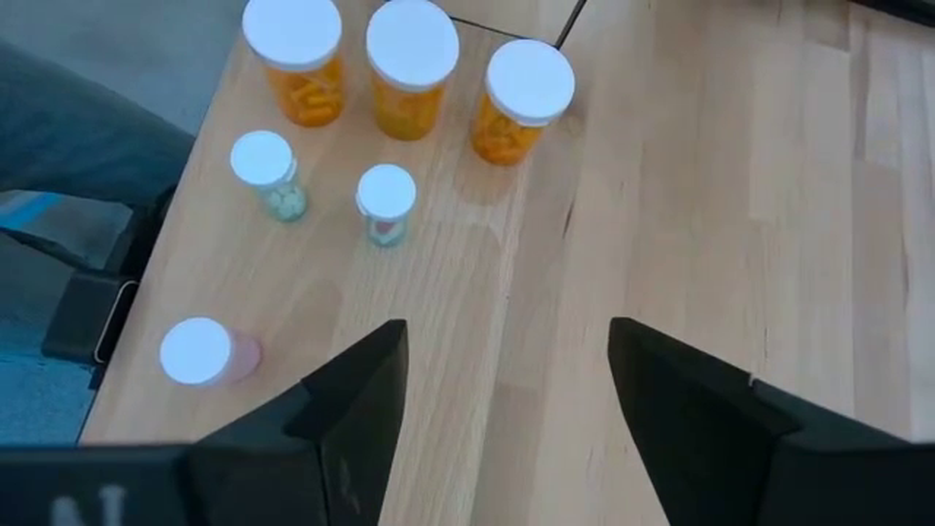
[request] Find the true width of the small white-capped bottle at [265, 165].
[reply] Roughly 21 millimetres.
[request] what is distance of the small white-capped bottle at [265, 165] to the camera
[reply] 211 millimetres, roughly.
